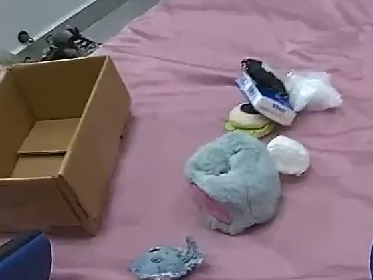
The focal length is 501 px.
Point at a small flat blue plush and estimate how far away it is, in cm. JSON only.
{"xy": [166, 261], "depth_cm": 42.3}
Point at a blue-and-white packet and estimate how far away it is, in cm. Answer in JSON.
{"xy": [272, 105], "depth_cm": 53.0}
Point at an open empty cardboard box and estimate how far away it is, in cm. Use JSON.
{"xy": [44, 147], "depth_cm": 61.4}
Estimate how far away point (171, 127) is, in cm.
59.8
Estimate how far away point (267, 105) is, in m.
0.530
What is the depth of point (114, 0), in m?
1.856
